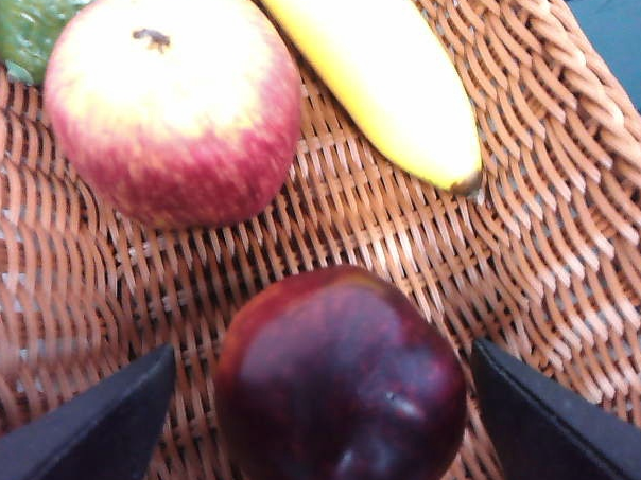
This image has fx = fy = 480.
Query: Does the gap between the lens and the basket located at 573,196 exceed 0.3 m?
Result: nope
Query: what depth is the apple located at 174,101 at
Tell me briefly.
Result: 0.121 m.
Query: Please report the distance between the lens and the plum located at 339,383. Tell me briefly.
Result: Its depth is about 0.102 m.
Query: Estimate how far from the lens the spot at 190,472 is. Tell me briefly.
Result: Approximately 0.155 m.
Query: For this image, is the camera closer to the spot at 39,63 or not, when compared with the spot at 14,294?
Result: nope
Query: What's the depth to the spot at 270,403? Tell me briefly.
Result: Its depth is about 0.105 m.
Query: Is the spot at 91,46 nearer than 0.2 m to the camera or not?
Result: yep
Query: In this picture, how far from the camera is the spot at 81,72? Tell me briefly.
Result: 0.125 m, roughly.
